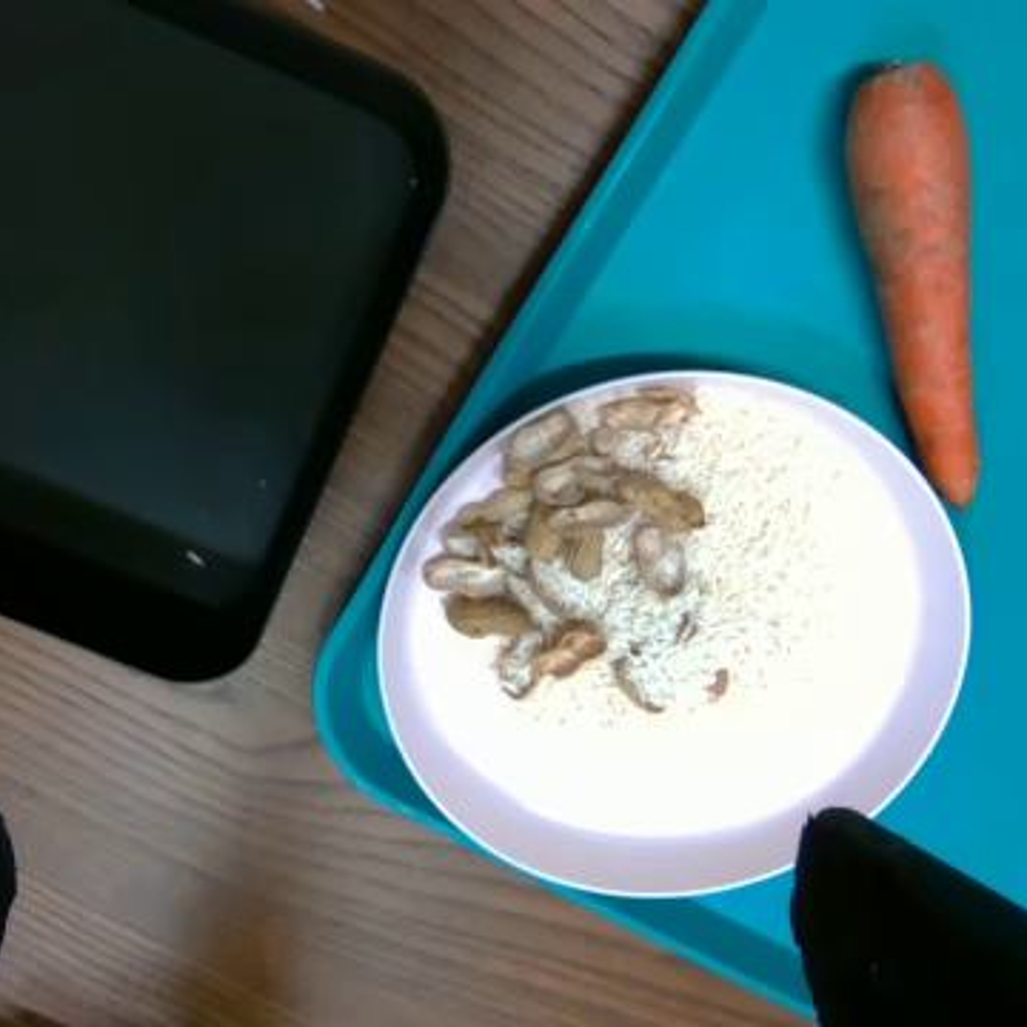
### Teleop here, how wide is the plate at (651,811) so I can set the jaws?
About 184 mm.

### So which is further, the carrot at (905,129) or the plate at (651,811)?
The plate.

